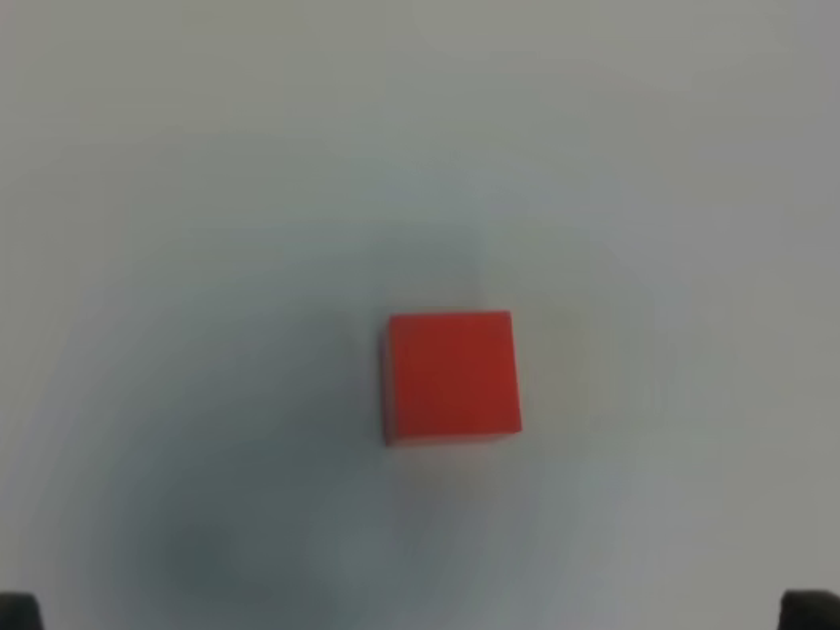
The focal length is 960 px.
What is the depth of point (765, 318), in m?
0.360
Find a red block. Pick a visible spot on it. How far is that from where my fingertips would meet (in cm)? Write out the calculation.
Where the fingertips would meet: at (420, 624), depth ≈ 12.4 cm
Red block: at (451, 366), depth ≈ 30.3 cm
Forward = object depth − fingertip depth = 30.3 − 12.4 = 17.9 cm
Right of the fingertips ≈ 1.5 cm
Down from the fingertips ≈ -3.7 cm
Straight-line distance = √(forward² + right² + down²) = √(17.9² + 1.5² + (-3.7)²) = 18.3 cm
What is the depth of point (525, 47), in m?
0.374
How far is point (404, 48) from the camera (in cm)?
36.9
